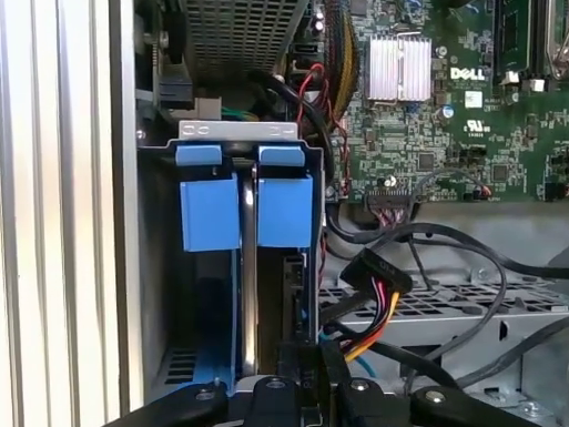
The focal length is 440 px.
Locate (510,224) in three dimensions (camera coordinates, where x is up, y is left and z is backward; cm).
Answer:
(-0.9, -17.6, -34.2)

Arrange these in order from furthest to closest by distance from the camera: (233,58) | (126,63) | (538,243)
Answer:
(538,243)
(233,58)
(126,63)

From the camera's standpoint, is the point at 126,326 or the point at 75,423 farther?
the point at 75,423

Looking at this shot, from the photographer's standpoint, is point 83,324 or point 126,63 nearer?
point 126,63

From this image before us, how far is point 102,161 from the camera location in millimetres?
308

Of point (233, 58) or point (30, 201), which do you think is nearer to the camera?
point (233, 58)

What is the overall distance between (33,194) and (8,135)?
4.3 centimetres

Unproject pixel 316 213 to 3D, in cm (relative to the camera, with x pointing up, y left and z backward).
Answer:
(0.0, -1.3, -17.5)

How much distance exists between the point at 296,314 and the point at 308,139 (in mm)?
109

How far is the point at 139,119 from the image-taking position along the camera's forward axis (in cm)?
15.6

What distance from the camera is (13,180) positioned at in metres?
0.300

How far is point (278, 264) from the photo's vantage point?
0.174 m

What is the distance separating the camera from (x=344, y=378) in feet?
0.408

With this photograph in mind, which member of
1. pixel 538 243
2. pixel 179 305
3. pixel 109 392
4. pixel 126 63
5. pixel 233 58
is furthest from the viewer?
pixel 538 243

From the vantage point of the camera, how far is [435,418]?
9.8cm

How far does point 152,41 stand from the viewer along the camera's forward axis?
173 mm

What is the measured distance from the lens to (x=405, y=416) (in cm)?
9.7

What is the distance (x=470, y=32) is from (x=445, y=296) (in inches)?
7.41

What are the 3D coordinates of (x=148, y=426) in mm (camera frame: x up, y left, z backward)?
(-46, 30, -92)

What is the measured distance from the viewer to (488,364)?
0.795 ft

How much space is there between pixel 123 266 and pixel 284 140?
0.074m

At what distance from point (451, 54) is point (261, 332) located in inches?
9.82

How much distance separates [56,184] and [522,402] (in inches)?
12.71
